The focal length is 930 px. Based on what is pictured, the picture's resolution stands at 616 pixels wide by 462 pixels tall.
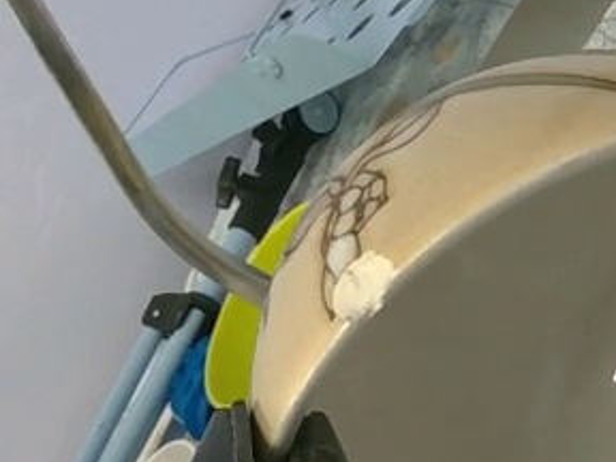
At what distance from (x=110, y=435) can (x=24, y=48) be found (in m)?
0.364

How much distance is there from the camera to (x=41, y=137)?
2.519 ft

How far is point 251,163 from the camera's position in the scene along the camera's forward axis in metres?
0.762

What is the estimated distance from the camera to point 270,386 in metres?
0.124

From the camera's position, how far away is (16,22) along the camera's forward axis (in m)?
0.764

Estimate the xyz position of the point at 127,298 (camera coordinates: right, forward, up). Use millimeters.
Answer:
(-156, 792, -59)

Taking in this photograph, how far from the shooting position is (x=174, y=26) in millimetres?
823

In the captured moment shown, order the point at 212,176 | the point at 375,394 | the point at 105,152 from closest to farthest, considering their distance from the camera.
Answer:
the point at 375,394 < the point at 105,152 < the point at 212,176

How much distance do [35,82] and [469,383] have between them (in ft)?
2.167

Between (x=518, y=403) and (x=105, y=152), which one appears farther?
(x=105, y=152)

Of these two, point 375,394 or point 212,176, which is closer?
point 375,394

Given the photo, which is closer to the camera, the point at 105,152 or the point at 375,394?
the point at 375,394

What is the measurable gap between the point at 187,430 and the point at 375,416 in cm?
36.8

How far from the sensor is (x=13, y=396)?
0.747 m

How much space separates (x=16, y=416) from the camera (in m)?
0.748

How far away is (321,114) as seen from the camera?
62.8 centimetres

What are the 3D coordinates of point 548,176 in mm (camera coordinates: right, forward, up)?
(28, 108, 6)

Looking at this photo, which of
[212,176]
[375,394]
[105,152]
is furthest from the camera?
[212,176]

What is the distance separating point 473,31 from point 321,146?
0.480 feet

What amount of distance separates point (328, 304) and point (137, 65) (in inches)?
28.42

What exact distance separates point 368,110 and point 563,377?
429mm

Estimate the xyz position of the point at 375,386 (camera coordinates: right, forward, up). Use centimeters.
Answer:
(1.2, 16.8, -2.8)

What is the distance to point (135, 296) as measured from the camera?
795 mm
